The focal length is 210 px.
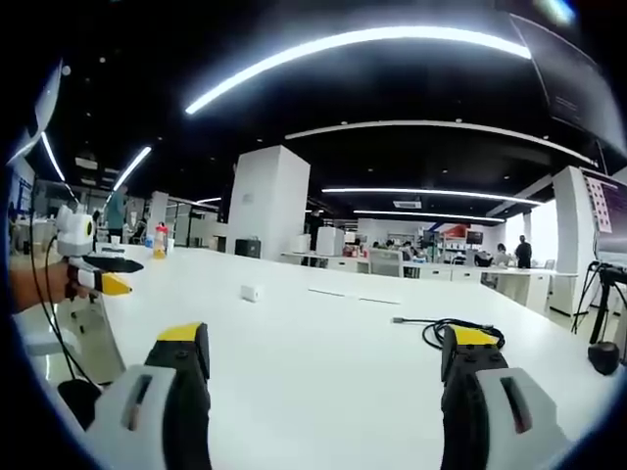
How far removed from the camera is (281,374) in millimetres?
195

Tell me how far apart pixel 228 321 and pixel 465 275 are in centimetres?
267.2

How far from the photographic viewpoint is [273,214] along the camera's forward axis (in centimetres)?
331.9

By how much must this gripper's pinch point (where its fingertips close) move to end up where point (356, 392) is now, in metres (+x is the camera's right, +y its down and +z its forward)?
(0.021, 0.105, 0.043)

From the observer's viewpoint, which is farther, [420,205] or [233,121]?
[420,205]

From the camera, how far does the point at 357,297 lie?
61.9 centimetres

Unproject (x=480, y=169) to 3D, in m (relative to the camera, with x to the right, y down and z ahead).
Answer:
(3.197, -1.417, 3.187)

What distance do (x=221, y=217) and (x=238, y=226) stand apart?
1.958ft

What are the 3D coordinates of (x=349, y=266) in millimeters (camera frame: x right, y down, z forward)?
(318, 368, 2677)

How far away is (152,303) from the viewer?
296 mm

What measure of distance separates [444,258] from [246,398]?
6342mm

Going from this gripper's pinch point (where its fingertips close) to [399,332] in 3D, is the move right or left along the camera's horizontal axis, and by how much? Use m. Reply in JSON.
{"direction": "right", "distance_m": 0.128}

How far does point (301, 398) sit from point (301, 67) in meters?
2.63

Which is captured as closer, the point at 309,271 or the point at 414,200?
the point at 309,271

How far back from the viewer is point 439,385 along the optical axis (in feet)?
0.55

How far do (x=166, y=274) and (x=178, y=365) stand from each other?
0.68 m

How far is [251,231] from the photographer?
3.39 m

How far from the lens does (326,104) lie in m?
2.39

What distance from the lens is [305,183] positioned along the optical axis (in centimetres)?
409.3

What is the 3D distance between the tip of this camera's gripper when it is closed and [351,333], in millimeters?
241

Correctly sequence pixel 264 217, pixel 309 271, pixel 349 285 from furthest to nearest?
pixel 264 217
pixel 309 271
pixel 349 285

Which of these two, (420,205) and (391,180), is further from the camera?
(420,205)

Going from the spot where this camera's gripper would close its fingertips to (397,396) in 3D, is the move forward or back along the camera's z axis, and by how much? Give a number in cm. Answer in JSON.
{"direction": "forward", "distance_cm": 3.1}

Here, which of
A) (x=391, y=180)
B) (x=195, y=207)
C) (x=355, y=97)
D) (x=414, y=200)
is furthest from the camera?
(x=195, y=207)

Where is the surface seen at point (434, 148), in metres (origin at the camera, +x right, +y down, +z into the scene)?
(1.932, -1.597, 3.029)

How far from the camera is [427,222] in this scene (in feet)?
18.32

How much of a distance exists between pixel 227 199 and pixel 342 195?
305.8 centimetres
